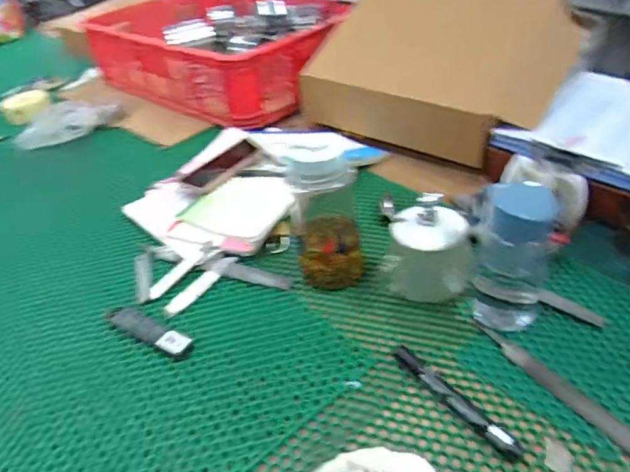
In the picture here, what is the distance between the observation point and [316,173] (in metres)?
0.512

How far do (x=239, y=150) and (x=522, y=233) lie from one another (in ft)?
1.633

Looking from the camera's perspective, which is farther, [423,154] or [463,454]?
[423,154]

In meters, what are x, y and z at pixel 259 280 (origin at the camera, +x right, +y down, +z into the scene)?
(-0.068, 0.055, 0.600)

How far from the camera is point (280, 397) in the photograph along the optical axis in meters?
0.472

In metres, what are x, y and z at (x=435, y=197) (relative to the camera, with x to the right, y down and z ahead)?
(0.126, -0.040, 0.506)

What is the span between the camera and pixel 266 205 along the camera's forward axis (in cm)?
67.7

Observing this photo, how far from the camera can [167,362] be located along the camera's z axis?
20.46 inches

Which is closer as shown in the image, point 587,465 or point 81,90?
point 587,465

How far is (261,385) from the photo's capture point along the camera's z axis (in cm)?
48.6

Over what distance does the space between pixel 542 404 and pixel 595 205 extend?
0.912 feet

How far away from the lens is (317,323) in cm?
54.0

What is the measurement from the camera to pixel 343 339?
51.8 centimetres

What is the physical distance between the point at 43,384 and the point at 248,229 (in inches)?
11.63

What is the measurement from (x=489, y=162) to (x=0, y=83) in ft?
5.112

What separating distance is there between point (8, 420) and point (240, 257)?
0.973ft

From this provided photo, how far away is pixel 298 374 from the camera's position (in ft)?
1.612

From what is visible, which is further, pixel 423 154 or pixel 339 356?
pixel 423 154

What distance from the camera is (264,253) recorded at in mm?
649

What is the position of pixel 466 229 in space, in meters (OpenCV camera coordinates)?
(0.162, -0.007, 0.518)

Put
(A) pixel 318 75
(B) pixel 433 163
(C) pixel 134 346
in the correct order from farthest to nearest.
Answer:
(A) pixel 318 75
(B) pixel 433 163
(C) pixel 134 346

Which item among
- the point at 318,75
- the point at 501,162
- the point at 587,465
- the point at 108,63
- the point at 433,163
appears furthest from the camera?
the point at 108,63

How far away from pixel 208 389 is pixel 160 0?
1.118 metres
